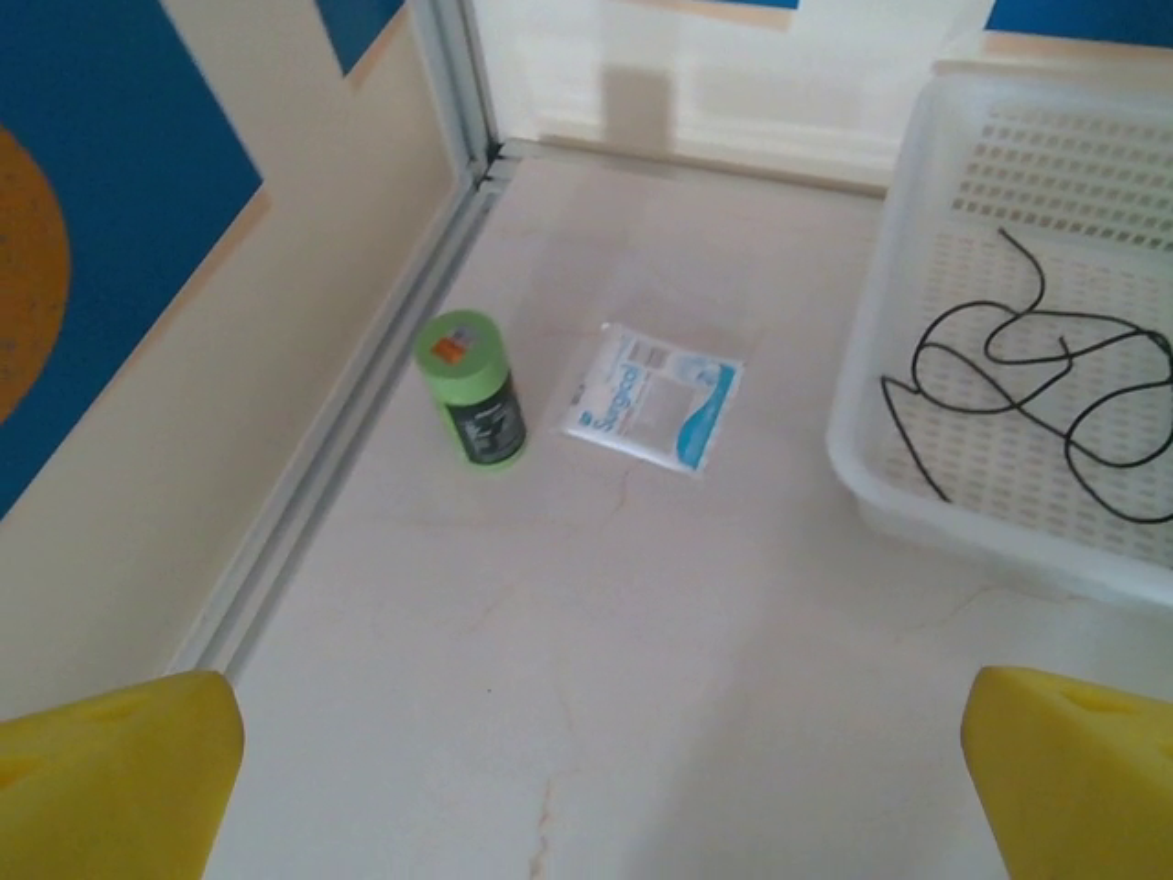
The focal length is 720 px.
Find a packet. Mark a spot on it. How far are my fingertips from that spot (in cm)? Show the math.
Where the fingertips would meet: pixel (599, 707), depth ≈ 9.4 cm
Packet: pixel (651, 396), depth ≈ 49.1 cm
Ahead = object depth − fingertip depth = 49.1 − 9.4 = 39.7 cm
Right of the fingertips ≈ 4.2 cm
Down from the fingertips ≈ -6.3 cm
Total distance = √(ahead² + right² + down²) = √(39.7² + 4.2² + (-6.3)²) = 40.4 cm
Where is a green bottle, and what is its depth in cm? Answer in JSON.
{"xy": [473, 389], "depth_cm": 39.8}
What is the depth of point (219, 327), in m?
0.43
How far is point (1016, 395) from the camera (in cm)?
47.1
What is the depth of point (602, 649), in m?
0.41
